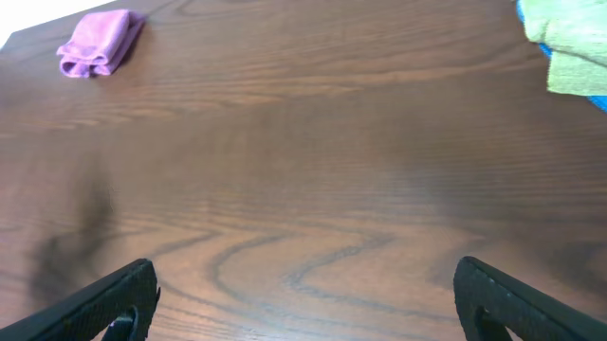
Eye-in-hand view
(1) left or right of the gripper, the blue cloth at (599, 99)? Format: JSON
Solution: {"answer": "right"}
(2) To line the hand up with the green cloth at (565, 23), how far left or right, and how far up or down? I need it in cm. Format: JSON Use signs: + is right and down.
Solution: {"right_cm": 24.0, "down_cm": -7.7}
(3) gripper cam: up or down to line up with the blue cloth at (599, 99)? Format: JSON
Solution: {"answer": "up"}
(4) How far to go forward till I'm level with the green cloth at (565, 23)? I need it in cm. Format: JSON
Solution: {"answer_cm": 23.8}
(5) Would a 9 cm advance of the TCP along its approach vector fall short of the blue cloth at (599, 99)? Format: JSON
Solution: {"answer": true}
